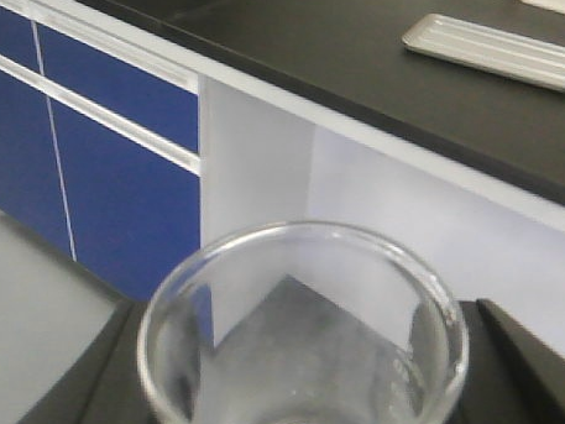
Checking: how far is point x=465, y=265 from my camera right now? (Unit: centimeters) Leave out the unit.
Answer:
114.4
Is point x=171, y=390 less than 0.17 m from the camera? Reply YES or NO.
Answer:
YES
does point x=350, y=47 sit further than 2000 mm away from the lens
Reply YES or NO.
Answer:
NO
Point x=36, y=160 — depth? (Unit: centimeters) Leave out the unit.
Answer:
129.4
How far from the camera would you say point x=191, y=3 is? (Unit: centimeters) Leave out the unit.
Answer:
91.8
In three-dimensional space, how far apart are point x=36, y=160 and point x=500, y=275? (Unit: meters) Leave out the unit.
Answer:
0.949
